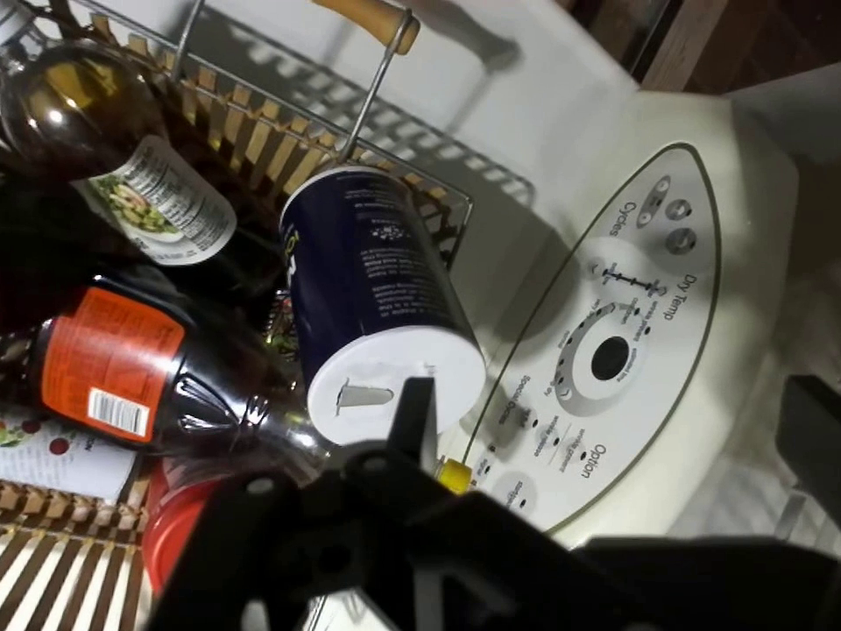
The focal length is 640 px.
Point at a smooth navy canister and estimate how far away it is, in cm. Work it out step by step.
Location: (378, 289)
Edges: (293, 314), (453, 290)
Span in the image = √((453 − 293)² + (314 − 290)²) = 162 px
Actual span ≈ 8.0 cm
Depth = focal length × actual span / span in the image = 640 × 8.0 / 162 = 31.6 cm
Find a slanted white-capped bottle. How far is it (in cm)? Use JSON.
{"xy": [115, 162], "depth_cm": 30.5}
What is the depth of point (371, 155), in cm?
38.3
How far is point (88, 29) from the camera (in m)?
0.31
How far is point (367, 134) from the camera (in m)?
0.46
